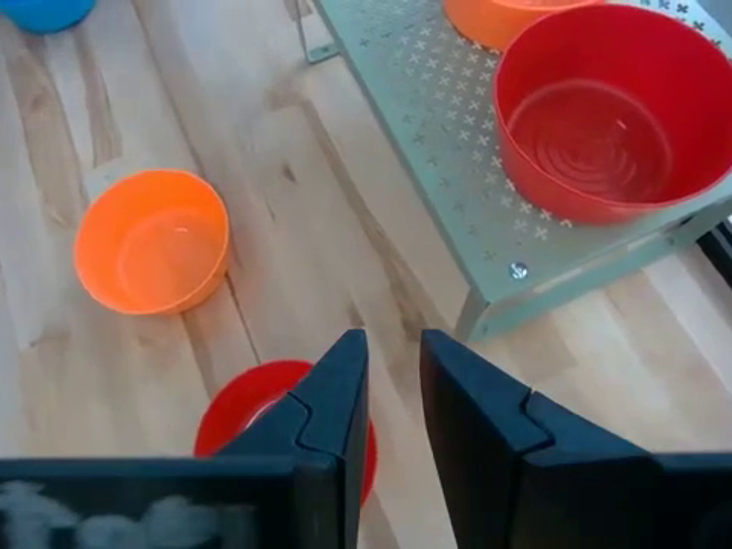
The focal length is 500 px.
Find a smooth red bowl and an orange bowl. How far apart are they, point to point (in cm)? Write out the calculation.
Smooth red bowl: at (622, 101), depth ≈ 28.6 cm
Orange bowl: at (151, 241), depth ≈ 42.2 cm
Gap across the image ≈ 33.7 cm
Depth gap = 42.2 - 28.6 = 13.6 cm
Total distance = √(gap across the image² + depth gap²) = √(33.7² + 13.6²) = 36.3 cm
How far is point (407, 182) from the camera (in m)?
0.437
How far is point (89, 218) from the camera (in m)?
0.386
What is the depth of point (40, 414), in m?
0.381
